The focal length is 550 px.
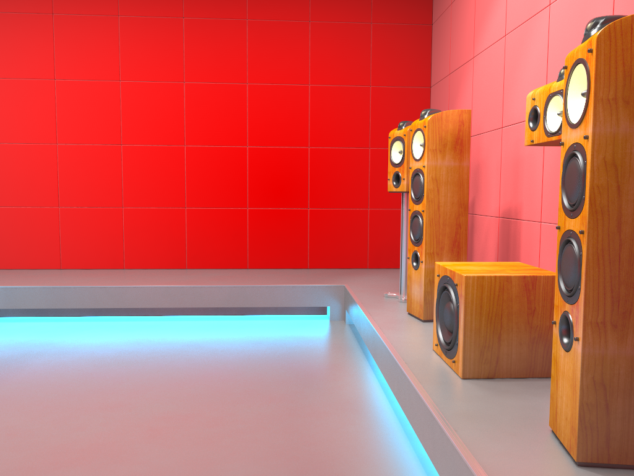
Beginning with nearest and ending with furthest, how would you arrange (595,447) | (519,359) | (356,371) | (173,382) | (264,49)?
(595,447) → (519,359) → (173,382) → (356,371) → (264,49)

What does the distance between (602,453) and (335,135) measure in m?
3.52

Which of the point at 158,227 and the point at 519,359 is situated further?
the point at 158,227

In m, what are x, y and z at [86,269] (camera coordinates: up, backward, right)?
(-0.25, -4.45, -1.86)

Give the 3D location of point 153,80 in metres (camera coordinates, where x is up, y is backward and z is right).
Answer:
(1.25, -4.36, -1.30)

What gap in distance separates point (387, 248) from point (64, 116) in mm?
2800

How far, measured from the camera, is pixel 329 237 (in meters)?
4.56

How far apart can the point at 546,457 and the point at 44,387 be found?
2.12 metres

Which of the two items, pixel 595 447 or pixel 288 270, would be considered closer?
pixel 595 447

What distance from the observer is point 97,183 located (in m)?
4.40

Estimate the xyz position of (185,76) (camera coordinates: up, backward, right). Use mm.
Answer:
(1284, -4372, -1048)

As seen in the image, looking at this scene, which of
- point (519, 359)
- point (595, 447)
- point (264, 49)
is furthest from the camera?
point (264, 49)

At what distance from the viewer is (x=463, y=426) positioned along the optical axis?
4.93 ft

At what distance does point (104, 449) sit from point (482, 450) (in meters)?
1.27

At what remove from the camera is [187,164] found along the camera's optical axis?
443cm

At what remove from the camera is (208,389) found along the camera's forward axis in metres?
2.47

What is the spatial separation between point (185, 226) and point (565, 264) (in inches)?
140

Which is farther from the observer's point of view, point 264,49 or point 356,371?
point 264,49

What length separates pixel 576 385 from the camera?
1.29 metres

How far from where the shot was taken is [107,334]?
3.38 meters

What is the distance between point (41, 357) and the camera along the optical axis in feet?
9.55

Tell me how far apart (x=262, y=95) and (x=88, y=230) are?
177cm

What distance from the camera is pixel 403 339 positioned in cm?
239
